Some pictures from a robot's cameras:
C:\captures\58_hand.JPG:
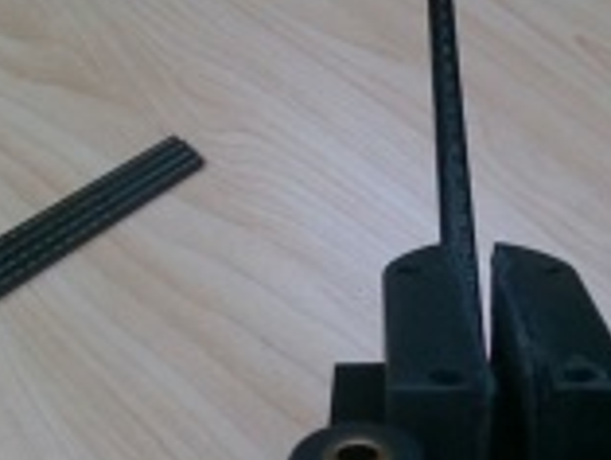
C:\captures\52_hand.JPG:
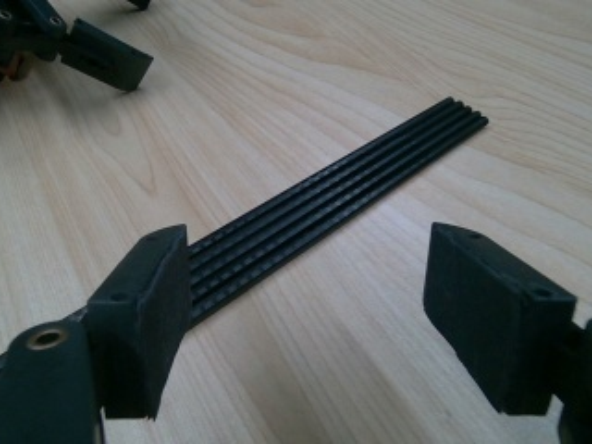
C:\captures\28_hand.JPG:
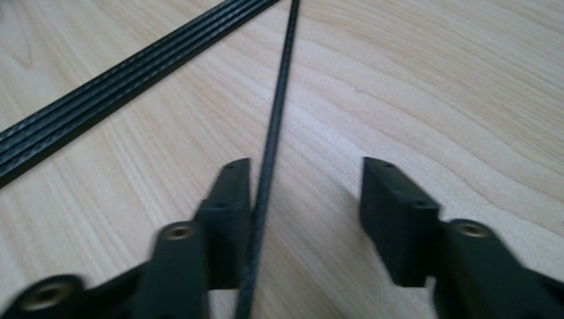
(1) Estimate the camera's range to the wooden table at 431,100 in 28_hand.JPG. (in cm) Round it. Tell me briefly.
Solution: It's about 13 cm away.
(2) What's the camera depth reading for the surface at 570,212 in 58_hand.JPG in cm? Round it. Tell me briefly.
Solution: 29 cm.
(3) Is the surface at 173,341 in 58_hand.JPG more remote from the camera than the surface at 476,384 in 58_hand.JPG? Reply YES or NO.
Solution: YES.
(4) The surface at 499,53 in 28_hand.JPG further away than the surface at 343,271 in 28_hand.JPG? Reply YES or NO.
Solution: YES.
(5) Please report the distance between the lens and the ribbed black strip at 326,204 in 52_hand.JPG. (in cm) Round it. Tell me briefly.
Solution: Roughly 16 cm from the viewpoint.
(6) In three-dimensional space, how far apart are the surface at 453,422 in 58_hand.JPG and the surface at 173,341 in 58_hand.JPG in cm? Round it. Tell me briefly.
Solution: About 21 cm, straight-line.
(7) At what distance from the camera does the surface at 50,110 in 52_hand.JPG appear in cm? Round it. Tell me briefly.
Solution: Roughly 21 cm.
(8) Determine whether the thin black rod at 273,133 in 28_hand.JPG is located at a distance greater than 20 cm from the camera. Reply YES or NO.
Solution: NO.
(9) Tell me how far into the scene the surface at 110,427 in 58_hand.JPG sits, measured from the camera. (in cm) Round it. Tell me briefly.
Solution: About 26 cm.
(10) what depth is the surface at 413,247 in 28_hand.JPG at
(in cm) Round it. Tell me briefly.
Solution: 7 cm from the camera.
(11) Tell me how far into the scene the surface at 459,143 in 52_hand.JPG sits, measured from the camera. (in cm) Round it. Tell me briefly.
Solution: I'd say 18 cm.
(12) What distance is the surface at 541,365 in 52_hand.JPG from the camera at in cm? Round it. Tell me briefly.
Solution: The depth is 7 cm.
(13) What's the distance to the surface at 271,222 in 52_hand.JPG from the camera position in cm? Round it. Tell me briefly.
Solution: That's 16 cm.
